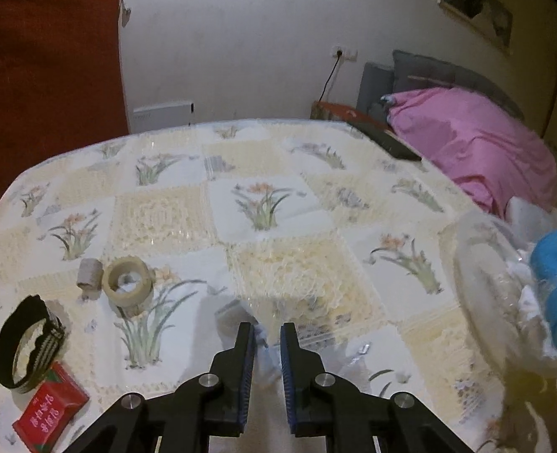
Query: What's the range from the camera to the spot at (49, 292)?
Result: It's 15 cm away.
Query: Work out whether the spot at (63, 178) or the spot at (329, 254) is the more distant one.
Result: Looks like the spot at (63, 178).
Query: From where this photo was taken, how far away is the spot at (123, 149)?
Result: Its depth is about 33 cm.
